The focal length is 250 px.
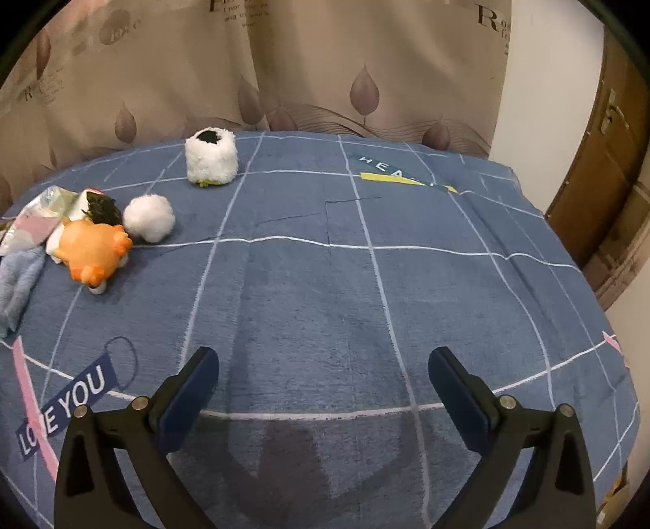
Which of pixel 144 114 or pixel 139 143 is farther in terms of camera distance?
pixel 139 143

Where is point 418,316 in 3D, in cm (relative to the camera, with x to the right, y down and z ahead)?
(6.2, 2.6, 15.6)

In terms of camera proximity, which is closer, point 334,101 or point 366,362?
point 366,362

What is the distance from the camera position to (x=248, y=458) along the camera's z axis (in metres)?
0.089

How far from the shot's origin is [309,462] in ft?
0.298

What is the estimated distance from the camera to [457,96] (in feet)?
1.025

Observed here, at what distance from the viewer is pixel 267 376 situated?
11.9 cm

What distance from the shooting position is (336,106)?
354 mm

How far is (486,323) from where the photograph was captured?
0.155 meters

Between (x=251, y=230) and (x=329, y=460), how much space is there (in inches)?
6.70

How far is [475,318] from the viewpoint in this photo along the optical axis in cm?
15.8

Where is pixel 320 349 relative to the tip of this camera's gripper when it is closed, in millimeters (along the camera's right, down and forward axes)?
(-3, 3, 5)

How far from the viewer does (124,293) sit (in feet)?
0.461

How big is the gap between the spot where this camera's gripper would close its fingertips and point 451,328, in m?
0.087

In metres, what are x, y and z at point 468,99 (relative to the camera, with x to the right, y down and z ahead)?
(0.261, -0.320, 0.310)

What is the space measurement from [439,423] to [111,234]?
0.796 feet

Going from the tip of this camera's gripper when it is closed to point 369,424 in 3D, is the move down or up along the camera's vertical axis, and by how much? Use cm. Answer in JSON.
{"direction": "down", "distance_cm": 3.5}

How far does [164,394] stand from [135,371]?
0.236 feet

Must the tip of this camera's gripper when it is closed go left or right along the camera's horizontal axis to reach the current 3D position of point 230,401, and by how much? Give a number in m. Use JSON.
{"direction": "left", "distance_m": 0.047}

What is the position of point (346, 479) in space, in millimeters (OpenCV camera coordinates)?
(10, 91, 85)

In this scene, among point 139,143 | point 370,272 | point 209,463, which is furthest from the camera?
point 139,143

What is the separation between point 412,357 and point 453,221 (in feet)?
0.566

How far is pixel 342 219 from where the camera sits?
21.6 cm

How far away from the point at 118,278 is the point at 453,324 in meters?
0.252

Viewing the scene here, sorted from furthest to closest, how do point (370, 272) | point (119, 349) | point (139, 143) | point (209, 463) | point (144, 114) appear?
point (139, 143)
point (144, 114)
point (370, 272)
point (119, 349)
point (209, 463)

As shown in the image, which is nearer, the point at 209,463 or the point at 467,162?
the point at 209,463

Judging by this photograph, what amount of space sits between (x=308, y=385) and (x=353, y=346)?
35mm
